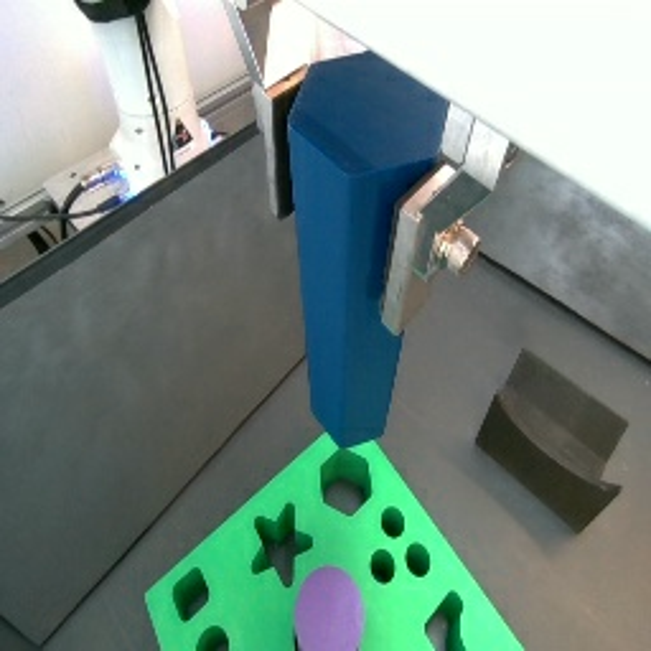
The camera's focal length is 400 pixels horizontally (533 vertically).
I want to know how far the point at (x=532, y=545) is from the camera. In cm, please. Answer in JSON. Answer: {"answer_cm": 39.9}
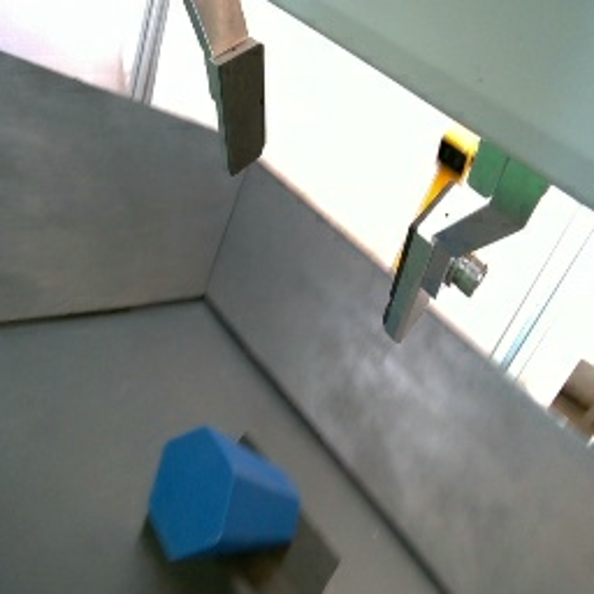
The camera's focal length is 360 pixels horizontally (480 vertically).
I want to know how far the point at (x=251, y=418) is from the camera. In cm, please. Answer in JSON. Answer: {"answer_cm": 42.6}
